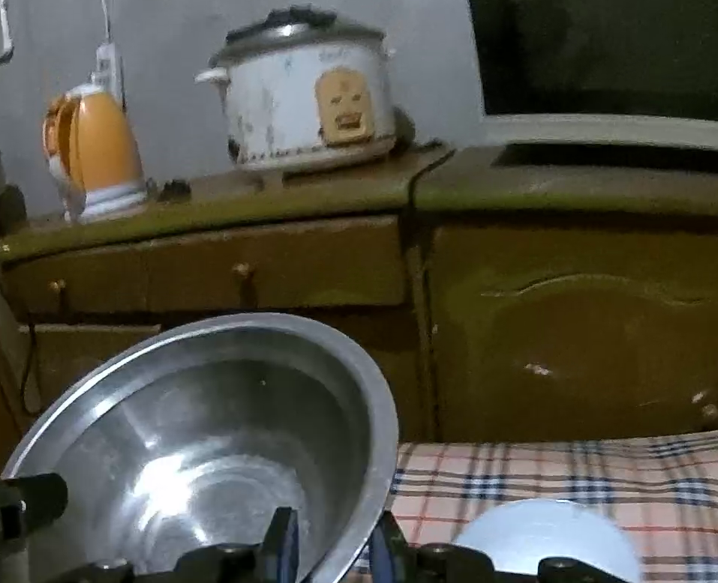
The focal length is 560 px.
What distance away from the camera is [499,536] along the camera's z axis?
1.140 feet

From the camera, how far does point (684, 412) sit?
564mm

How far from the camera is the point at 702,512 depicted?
1.265ft

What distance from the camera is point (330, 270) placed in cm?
63.7

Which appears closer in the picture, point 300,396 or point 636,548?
point 300,396

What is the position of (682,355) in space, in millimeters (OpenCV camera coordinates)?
(362, 57, 549)

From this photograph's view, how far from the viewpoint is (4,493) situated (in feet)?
0.456

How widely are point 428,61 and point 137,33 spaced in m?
0.667

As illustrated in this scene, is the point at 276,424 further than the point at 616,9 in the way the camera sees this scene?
No

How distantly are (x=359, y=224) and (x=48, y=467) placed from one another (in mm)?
459

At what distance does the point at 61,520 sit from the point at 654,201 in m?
0.560

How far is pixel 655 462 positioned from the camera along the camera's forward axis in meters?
0.476

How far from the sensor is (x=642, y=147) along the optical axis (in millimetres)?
584

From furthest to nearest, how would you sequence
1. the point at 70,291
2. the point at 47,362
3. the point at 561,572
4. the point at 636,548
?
the point at 47,362
the point at 70,291
the point at 636,548
the point at 561,572

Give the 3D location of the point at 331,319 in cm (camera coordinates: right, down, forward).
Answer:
(-3.4, 3.4, 68.7)

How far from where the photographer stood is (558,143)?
2.168ft

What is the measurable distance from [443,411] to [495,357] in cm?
9.9

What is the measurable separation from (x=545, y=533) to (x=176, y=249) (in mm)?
551

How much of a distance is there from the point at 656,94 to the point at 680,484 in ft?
1.356

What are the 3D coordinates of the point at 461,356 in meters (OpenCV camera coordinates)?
(0.119, 0.073, 0.641)

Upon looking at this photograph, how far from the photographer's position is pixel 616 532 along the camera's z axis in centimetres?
32.0

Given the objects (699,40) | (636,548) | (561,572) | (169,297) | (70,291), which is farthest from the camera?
(70,291)

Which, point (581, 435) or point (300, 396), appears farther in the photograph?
point (581, 435)
